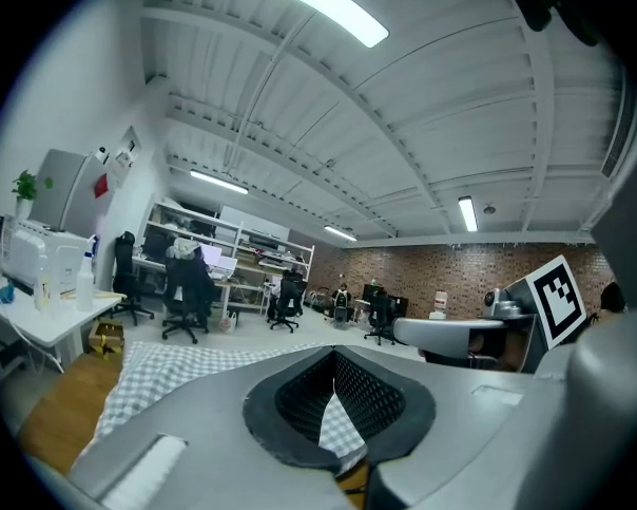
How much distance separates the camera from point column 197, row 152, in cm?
Estimated at 236.6 cm.
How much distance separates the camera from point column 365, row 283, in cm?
Estimated at 473.5 cm.
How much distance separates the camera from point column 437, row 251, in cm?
Estimated at 325.5 cm.
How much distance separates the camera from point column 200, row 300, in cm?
Estimated at 160.8 cm.
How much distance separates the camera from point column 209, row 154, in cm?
Estimated at 243.7 cm.
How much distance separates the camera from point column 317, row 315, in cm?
Estimated at 466.3 cm.
